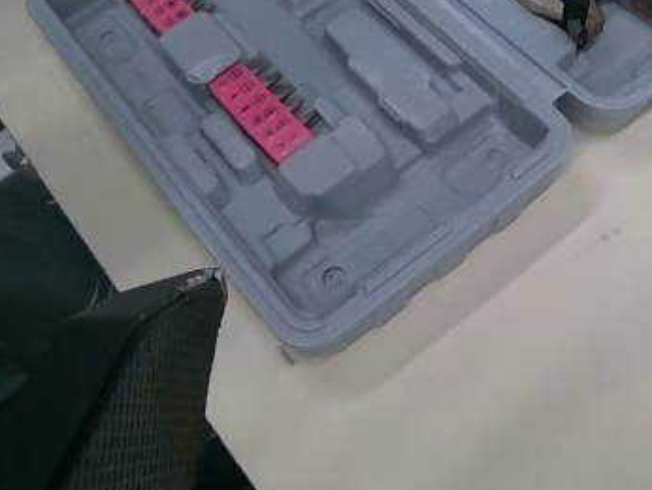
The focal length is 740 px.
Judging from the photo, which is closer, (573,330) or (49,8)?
(573,330)

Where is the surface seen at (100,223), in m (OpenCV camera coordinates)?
(-0.080, -0.008, 0.271)

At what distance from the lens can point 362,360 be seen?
0.233 m

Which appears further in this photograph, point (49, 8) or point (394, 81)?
point (49, 8)

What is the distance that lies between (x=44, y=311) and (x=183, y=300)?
373 millimetres

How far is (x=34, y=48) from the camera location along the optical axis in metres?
0.315

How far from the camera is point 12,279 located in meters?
0.412

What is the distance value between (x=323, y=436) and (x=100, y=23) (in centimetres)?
19.0

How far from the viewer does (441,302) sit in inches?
9.35

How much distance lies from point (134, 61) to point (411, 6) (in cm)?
10.9

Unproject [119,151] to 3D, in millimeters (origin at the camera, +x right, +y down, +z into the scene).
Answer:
(-76, -35, 283)

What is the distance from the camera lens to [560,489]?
0.209 meters

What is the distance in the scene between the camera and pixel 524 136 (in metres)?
0.248

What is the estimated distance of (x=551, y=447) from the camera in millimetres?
214

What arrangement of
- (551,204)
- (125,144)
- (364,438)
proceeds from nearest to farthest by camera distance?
(364,438)
(551,204)
(125,144)

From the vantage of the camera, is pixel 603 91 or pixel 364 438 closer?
pixel 364 438

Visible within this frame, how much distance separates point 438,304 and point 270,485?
0.075 meters

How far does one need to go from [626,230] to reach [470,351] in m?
0.068

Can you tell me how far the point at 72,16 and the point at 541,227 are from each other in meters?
0.208

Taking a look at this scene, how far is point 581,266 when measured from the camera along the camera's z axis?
0.773ft

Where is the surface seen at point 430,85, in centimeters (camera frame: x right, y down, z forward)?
(3.7, -5.7, 26.1)

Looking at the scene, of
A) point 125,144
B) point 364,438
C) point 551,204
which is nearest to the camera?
point 364,438

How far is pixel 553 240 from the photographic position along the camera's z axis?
24.2 cm
